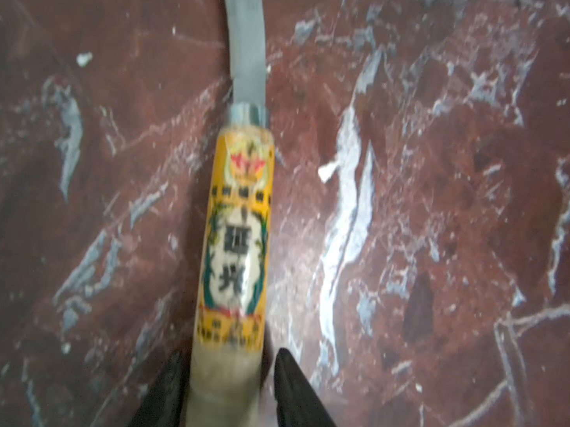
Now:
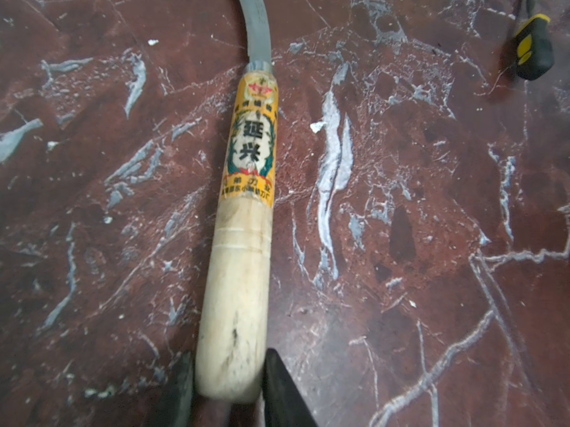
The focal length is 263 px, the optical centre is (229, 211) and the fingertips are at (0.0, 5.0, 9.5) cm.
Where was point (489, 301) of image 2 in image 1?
[505, 371]
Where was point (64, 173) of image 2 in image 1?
out of view
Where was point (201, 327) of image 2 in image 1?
out of view
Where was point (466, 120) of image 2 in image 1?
[538, 125]
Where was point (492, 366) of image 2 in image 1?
out of view
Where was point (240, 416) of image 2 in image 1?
out of view
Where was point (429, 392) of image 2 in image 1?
out of view
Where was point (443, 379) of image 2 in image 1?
out of view
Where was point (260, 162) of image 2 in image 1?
[246, 294]
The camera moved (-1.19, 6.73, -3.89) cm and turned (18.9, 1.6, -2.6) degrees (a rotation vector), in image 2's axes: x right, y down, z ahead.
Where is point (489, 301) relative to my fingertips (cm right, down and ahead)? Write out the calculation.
In image 1: (505, 371)
Lens distortion: small
Without the rotation = (505, 371) rotated by (-18.9, -1.6, 2.6) degrees = (567, 536)
Parallax in y = 536 - 301 = 235 px
Pixels from centre = 536 - 211 = 325 px
Depth = (focal length * move down - pixels from centre * move ahead) / parallax = (263 * 6.73 - 325 * (-3.89)) / 235 = (1769.99 - (-1264.25)) / 235 = 3034.24 / 235 = 12.9 cm
Right of the camera: about 12.8 cm
Down from the camera: about 4.1 cm
From the fingertips = (right, down, depth) - fingertips = (12.8, 4.1, 12.9) - (0.0, 5.0, 9.5) = (12.8, -0.9, 3.4) cm
Would closing now pinch that exact spot? no
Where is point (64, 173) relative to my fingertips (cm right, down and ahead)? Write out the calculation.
In image 1: out of view, so can't triangulate
Depth: about 11.4 cm
Right of the camera = (x - centre x) * depth / focal length = (64 - 229) * 11.4 / 263 = -7.2 cm
Down from the camera = (y - centre y) * depth / focal length = (173 - 211) * 11.4 / 263 = -1.6 cm
From the fingertips = (right, down, depth) - fingertips = (-7.2, -1.6, 11.4) - (0.0, 5.0, 9.5) = (-7.2, -6.6, 1.9) cm
Would closing now pinch that exact spot? no
